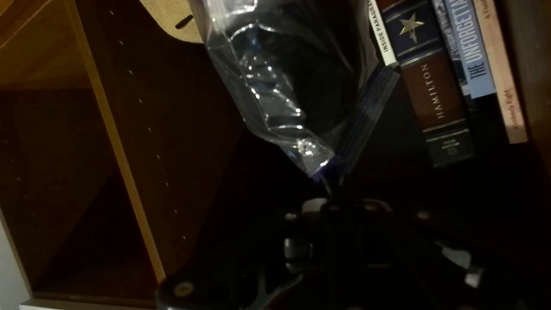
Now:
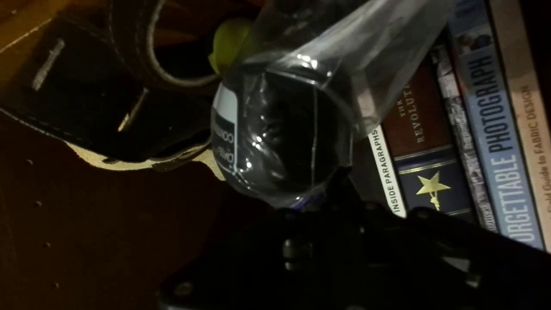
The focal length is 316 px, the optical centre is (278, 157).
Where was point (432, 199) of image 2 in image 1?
[411, 36]
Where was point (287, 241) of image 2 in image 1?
on the gripper
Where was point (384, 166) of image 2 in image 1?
[374, 18]
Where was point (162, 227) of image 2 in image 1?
[212, 107]
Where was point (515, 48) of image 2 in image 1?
out of view
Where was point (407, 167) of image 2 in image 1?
[392, 14]
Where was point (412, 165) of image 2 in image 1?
[395, 12]
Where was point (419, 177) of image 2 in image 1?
[401, 20]
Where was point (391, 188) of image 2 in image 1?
[380, 34]
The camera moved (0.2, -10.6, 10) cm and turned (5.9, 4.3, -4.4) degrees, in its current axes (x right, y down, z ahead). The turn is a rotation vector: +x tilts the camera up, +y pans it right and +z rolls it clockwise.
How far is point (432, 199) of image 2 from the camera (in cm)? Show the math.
Same point in image 1: (411, 36)
Lens distortion: small
Without the rotation = (411, 36) rotated by (-5.9, -4.3, 4.4) degrees = (387, 84)
Disparity in y = 84 − 199 = -115 px
Pixels from centre = 84 − 157 = -73 px
Depth = (focal length × move down − pixels from centre × move ahead) / disparity = (316 × (-10.6) − (-73) × 10) / (-115) = (-3349.6 − (-730)) / (-115) = -2619.6 / (-115) = 22.8 cm
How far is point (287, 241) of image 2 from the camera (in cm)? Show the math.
Same point in image 1: it moves with the camera, so can't triangulate
Depth by eye ≈ 11.4 cm
